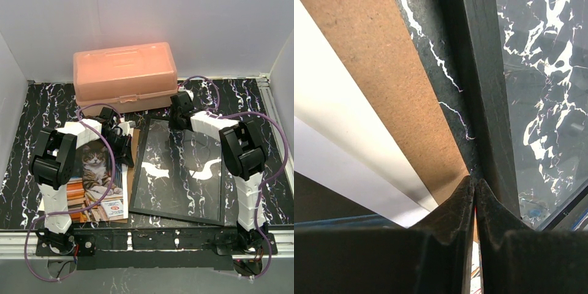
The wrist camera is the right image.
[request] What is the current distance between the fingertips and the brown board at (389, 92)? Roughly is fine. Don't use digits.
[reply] three inches
